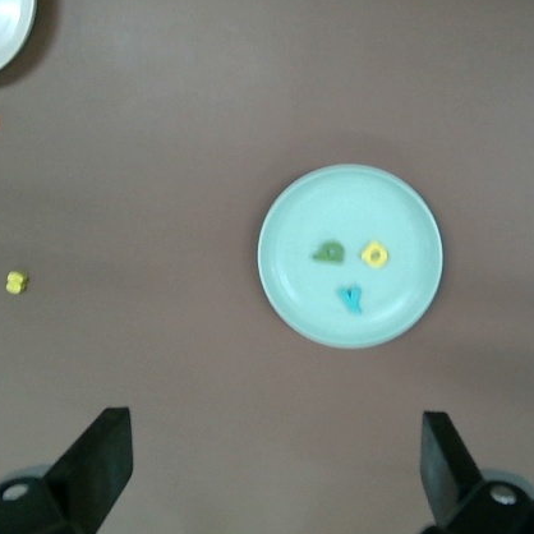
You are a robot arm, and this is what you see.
Relative to my fingers, the blue plate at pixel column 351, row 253 is on my right.
Relative to where the jaws point in the wrist view, the blue plate is 0.2 centimeters up.
Along the tool axis, the blue plate sits beyond the tool tip by 39.0 centimeters.
